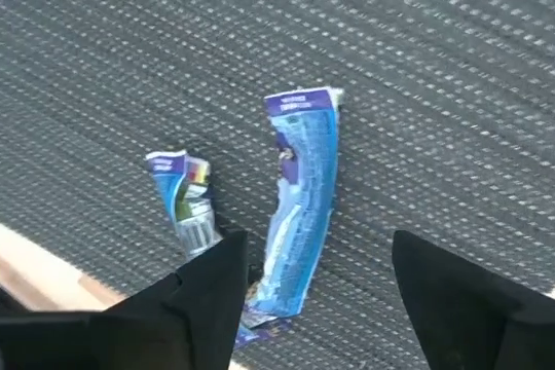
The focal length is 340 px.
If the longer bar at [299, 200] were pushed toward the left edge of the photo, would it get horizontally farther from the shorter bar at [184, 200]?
No
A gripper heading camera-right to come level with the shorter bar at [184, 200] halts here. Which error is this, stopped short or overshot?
Overshot
